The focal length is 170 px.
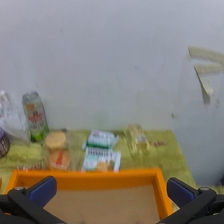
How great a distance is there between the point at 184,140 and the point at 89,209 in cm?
48.3

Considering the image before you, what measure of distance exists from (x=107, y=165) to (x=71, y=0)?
18.36 inches

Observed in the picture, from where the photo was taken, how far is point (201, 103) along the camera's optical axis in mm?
573

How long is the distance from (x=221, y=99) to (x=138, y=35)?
0.396 metres

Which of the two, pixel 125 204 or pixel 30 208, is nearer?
pixel 30 208

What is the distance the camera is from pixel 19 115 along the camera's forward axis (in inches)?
19.45

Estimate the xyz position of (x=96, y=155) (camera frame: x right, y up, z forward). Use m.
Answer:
(-0.045, -0.123, 0.471)

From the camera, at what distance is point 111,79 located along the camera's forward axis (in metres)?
0.524

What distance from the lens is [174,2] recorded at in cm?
39.7

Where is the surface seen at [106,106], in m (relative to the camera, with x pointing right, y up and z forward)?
(-0.017, 0.017, 0.572)

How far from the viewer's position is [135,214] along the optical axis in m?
0.346

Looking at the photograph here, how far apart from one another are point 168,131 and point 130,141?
179 millimetres

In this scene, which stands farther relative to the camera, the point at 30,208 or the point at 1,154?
the point at 1,154

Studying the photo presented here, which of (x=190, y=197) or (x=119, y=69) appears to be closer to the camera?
(x=190, y=197)

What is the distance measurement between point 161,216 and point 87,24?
525 millimetres

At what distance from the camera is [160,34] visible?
45.2 centimetres

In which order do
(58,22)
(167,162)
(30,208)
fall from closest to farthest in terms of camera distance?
(30,208)
(58,22)
(167,162)

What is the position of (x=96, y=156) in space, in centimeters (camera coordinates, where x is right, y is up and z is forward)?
(-4.3, -12.5, 46.6)

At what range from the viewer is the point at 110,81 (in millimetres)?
526

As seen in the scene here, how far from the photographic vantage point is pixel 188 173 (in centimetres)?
45.6

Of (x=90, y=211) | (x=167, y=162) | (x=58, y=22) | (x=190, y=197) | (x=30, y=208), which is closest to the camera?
(x=30, y=208)

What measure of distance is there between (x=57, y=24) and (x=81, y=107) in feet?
0.918

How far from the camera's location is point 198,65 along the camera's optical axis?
49.9cm
